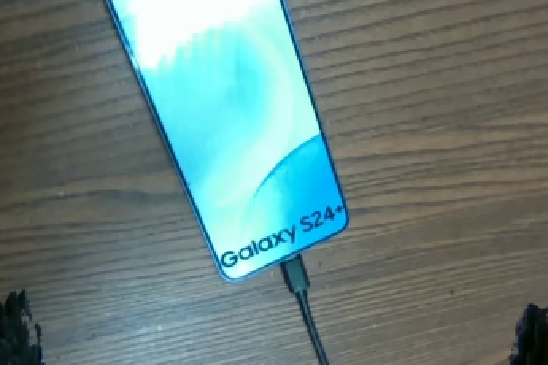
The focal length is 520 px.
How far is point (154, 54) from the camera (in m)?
0.23
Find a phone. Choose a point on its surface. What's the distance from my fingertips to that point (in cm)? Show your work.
Where the fingertips would meet: pixel (270, 337), depth ≈ 9.5 cm
Phone: pixel (199, 11), depth ≈ 23.1 cm
Forward = object depth − fingertip depth = 23.1 − 9.5 = 13.6 cm
Right of the fingertips ≈ -3.3 cm
Down from the fingertips ≈ -9.8 cm
Straight-line distance = √(forward² + right² + down²) = √(13.6² + (-3.3)² + (-9.8)²) = 17.1 cm
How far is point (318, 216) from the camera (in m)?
0.27
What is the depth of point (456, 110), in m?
0.30
